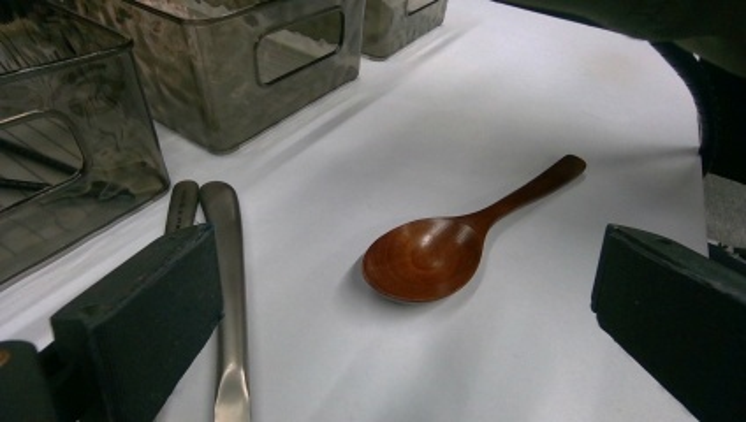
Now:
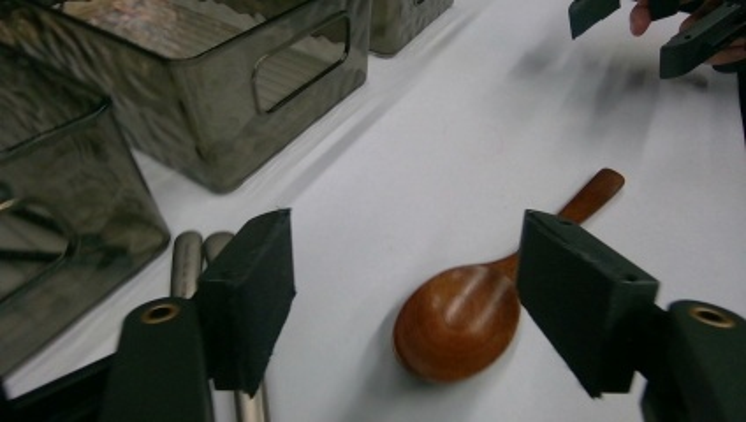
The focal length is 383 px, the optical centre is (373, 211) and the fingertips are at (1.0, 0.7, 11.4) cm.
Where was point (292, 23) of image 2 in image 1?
[293, 7]
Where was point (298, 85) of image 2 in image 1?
[295, 67]
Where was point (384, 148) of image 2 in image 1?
[369, 129]
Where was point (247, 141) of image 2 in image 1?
[246, 109]
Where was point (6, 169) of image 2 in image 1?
[35, 80]
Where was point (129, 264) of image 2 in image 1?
[131, 200]
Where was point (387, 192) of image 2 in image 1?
[370, 163]
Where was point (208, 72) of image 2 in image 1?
[216, 36]
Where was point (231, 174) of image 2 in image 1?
[229, 139]
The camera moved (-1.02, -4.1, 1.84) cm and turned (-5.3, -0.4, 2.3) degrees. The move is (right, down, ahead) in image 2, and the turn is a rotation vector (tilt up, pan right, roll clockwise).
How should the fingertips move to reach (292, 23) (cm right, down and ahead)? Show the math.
Same point in image 1: (293, 7)
Lens distortion: small
With the camera's turn undone = (293, 7) rotated by (5.3, 0.4, -2.3) degrees = (282, -37)
Parallax in y = -37 − 23 = -60 px
Pixels from centre = -37 − 211 = -248 px
Depth = (focal length × move down − pixels from centre × move ahead) ÷ parallax = (383 × (-4.1) − (-248) × 1.84) ÷ (-60) = (-1570.3 − (-456.32)) ÷ (-60) = -1113.98 ÷ (-60) = 18.6 cm
Right of the camera = (x − centre x) × depth ÷ focal length = (292 − 373) × 18.6 ÷ 383 = -3.9 cm
Down from the camera = (y − centre y) × depth ÷ focal length = (23 − 211) × 18.6 ÷ 383 = -9.1 cm
From the fingertips = (right, down, depth) − fingertips = (-3.9, -9.1, 18.6) − (1.0, 0.7, 11.4) = (-4.9, -9.8, 7.2) cm
Between the fingers? no
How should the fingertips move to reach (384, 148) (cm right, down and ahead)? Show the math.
Same point in image 1: (369, 129)
Lens distortion: small
With the camera's turn undone = (369, 129) rotated by (5.3, 0.4, -2.3) degrees = (368, 91)
Parallax in y = 91 − 148 = -57 px
Pixels from centre = 91 − 211 = -120 px
Depth = (focal length × move down − pixels from centre × move ahead) ÷ parallax = (383 × (-4.1) − (-120) × 1.84) ÷ (-57) = (-1570.3 − (-220.8)) ÷ (-57) = -1349.5 ÷ (-57) = 23.7 cm
Right of the camera = (x − centre x) × depth ÷ focal length = (384 − 373) × 23.7 ÷ 383 = 0.7 cm
Down from the camera = (y − centre y) × depth ÷ focal length = (148 − 211) × 23.7 ÷ 383 = -3.9 cm
From the fingertips = (right, down, depth) − fingertips = (0.7, -3.9, 23.7) − (1.0, 0.7, 11.4) = (-0.3, -4.6, 12.3) cm
Between the fingers? no
